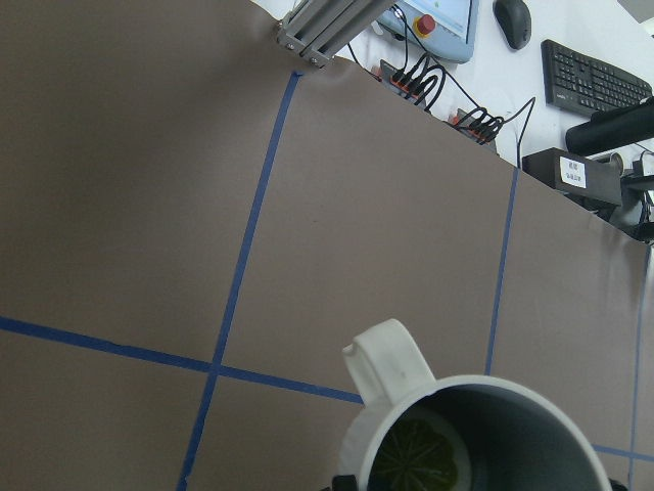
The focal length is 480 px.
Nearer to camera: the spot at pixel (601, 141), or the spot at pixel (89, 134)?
the spot at pixel (89, 134)

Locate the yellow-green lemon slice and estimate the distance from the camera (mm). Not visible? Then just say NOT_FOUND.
(414, 461), 249 mm

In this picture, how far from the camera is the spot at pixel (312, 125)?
570 mm

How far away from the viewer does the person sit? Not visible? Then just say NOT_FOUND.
NOT_FOUND

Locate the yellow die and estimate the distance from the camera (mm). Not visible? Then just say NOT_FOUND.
NOT_FOUND

